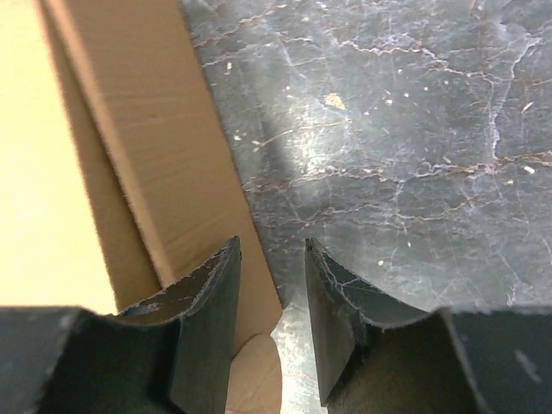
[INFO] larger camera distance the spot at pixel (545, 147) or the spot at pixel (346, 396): the spot at pixel (545, 147)
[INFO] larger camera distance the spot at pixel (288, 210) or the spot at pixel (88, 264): the spot at pixel (288, 210)
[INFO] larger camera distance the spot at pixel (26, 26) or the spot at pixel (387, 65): the spot at pixel (387, 65)
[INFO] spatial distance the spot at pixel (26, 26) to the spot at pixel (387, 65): 4.7 in
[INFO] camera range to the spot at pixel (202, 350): 2.7 in
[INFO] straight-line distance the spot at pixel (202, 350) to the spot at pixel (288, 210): 4.0 in
